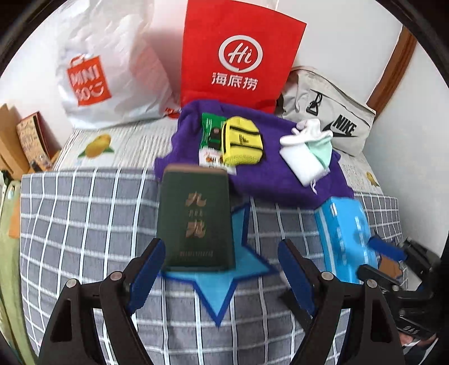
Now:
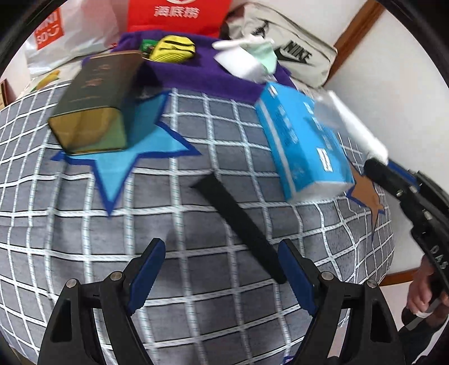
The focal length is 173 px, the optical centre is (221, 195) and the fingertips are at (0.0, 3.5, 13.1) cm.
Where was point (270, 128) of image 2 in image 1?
[326, 240]
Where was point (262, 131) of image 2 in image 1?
[318, 238]
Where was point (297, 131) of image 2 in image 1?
[348, 255]
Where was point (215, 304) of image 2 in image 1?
out of view
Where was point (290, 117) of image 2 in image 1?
[344, 239]
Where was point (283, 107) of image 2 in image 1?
[340, 230]
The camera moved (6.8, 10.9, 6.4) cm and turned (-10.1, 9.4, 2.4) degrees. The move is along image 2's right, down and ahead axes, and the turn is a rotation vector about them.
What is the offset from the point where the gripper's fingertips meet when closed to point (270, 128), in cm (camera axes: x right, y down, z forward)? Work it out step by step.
Same point in image 1: (326, 240)
Lens distortion: too large to triangulate
Depth by eye ~ 20.7 cm
Right of the camera ~ 6.4 cm
Down from the camera ~ -8.7 cm
Offset = (right, down, depth) - fingertips = (6.4, -8.7, 20.7) - (0.0, 3.5, 13.1) = (6.4, -12.2, 7.6) cm
Would the fingertips close on that exact spot? no
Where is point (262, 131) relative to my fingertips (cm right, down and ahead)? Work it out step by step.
Same point in image 1: (318, 238)
Lens distortion: too large to triangulate
Depth by eye ~ 22.5 cm
Right of the camera ~ 5.7 cm
Down from the camera ~ -8.9 cm
Offset = (right, down, depth) - fingertips = (5.7, -8.9, 22.5) - (0.0, 3.5, 13.1) = (5.7, -12.4, 9.4) cm
Would the fingertips close on that exact spot? no
